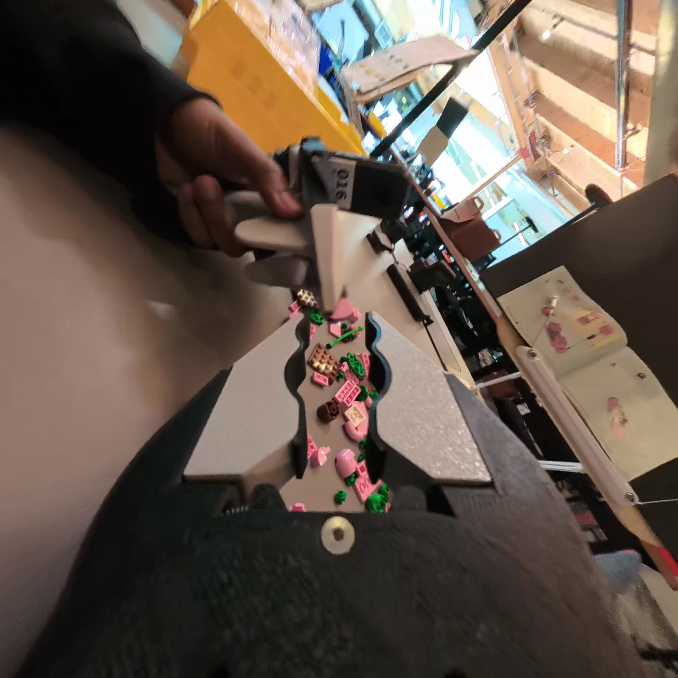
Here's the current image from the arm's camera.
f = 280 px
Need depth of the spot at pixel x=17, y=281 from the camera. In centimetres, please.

Around 13 cm.

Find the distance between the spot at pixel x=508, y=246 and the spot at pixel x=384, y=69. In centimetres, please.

That's roughly 482 cm.

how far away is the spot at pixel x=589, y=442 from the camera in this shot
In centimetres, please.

About 35 cm.

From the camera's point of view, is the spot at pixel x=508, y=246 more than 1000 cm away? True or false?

false

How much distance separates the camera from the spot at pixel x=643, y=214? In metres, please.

Looks like 0.39 m.

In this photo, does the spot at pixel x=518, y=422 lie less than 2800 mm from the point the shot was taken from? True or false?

true

